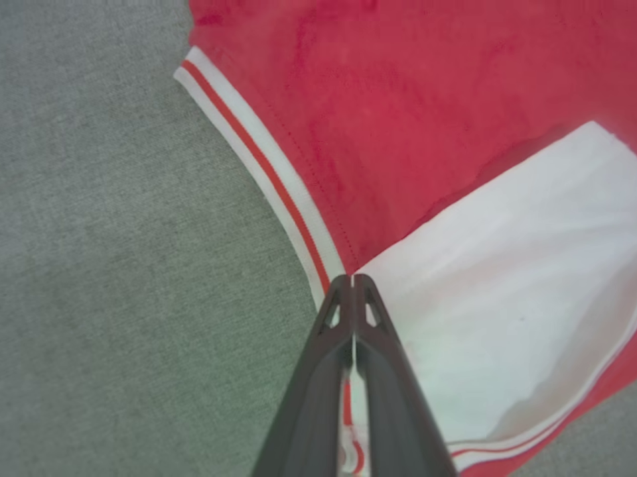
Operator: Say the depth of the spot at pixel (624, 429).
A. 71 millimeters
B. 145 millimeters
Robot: B. 145 millimeters
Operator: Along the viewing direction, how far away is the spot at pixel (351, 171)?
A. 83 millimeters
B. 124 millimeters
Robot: B. 124 millimeters
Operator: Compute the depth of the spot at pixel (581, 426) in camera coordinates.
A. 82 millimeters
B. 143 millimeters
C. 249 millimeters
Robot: B. 143 millimeters
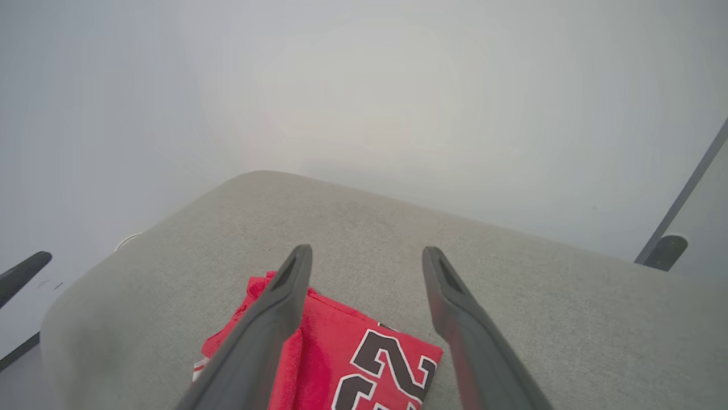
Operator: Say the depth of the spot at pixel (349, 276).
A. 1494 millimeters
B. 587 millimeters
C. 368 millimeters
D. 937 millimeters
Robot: C. 368 millimeters
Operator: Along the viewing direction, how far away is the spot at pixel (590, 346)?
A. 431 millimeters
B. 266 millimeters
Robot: B. 266 millimeters
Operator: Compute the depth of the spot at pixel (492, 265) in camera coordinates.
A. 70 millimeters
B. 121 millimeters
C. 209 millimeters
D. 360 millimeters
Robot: D. 360 millimeters
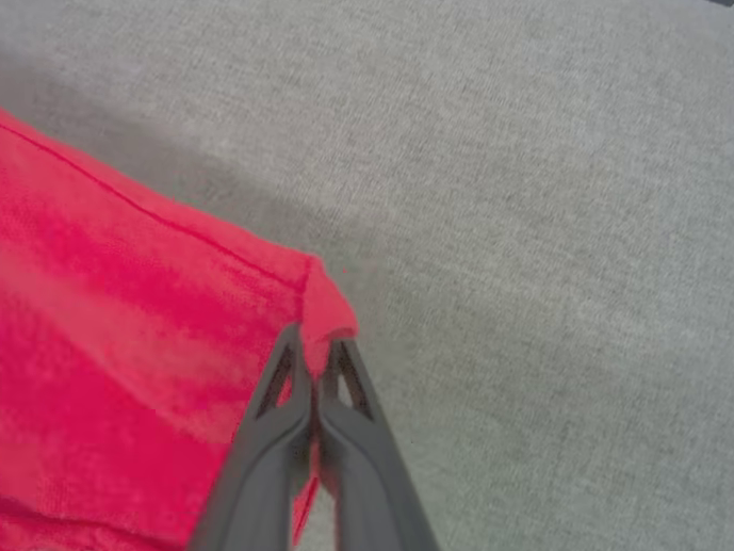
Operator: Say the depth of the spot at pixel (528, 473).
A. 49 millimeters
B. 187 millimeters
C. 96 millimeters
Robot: B. 187 millimeters
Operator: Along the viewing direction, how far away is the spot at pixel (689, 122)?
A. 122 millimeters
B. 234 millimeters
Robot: B. 234 millimeters
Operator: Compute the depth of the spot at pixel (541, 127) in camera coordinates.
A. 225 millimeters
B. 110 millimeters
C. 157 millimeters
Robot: A. 225 millimeters
